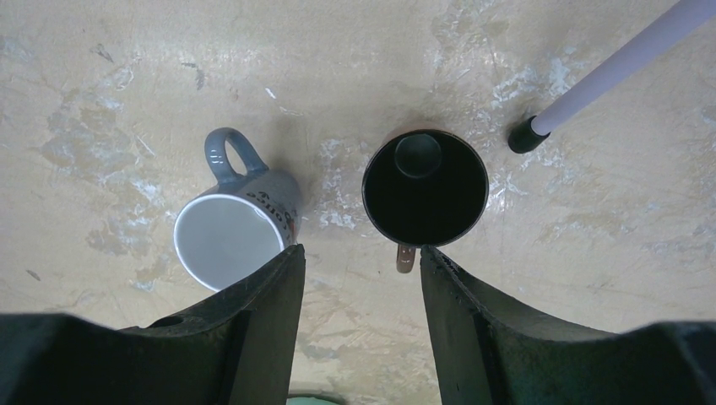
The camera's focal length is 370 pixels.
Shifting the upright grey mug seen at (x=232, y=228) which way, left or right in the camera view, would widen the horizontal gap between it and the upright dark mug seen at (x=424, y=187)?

left

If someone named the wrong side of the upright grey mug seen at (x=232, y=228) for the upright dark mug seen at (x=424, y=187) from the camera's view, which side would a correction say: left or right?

right

